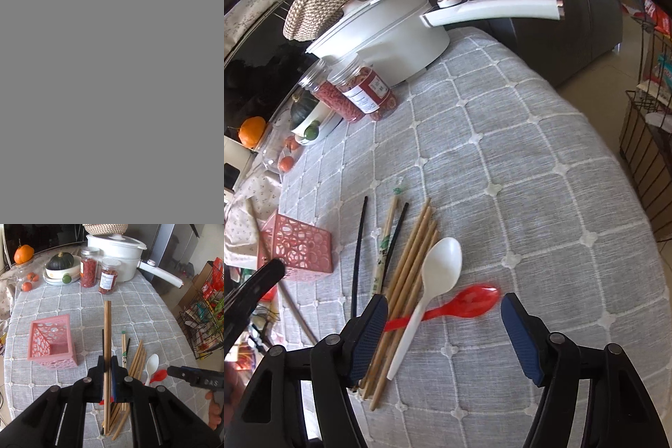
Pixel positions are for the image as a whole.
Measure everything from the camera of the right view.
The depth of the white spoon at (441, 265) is 18.6 centimetres.
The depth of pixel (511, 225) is 18.3 centimetres.
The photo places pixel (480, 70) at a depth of 25.4 centimetres.
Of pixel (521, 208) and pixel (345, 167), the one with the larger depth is pixel (345, 167).
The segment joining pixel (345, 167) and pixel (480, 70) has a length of 26.0 centimetres.
